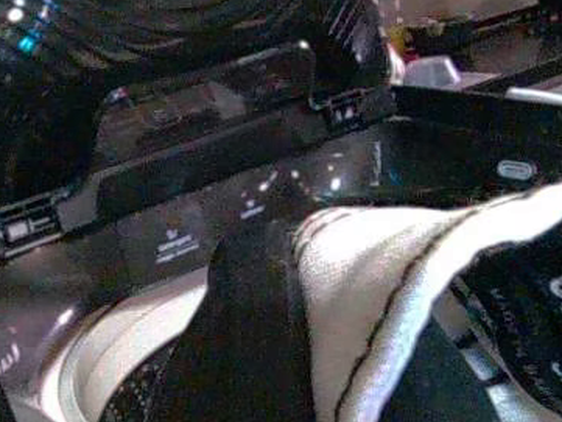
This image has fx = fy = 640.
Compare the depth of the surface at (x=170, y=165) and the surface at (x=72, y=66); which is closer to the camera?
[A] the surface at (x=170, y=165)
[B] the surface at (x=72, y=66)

B

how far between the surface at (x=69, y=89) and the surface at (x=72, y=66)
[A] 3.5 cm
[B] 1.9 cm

B

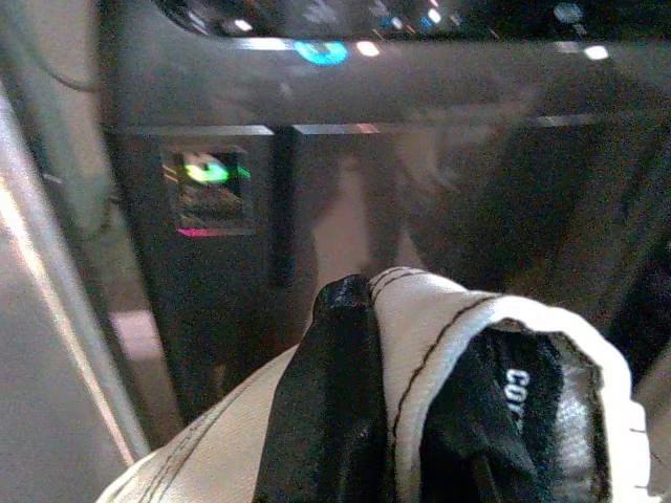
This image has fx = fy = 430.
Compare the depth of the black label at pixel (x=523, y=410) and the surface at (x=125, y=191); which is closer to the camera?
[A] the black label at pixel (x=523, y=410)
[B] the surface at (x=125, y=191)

A

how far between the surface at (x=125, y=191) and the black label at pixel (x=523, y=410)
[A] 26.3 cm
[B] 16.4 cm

A

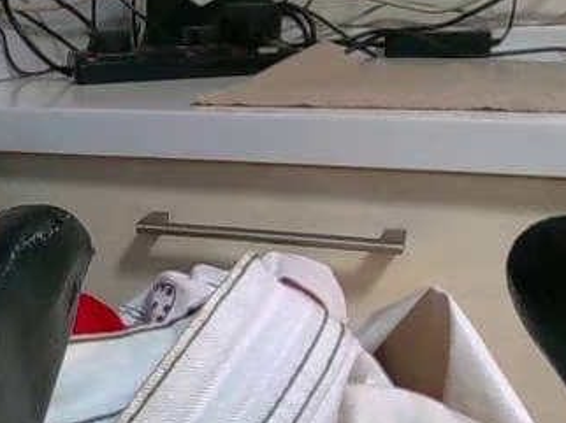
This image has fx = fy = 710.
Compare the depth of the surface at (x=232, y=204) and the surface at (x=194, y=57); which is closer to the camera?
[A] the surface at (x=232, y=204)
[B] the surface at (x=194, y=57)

A

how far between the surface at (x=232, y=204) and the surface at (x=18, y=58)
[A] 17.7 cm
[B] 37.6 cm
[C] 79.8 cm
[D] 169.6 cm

B

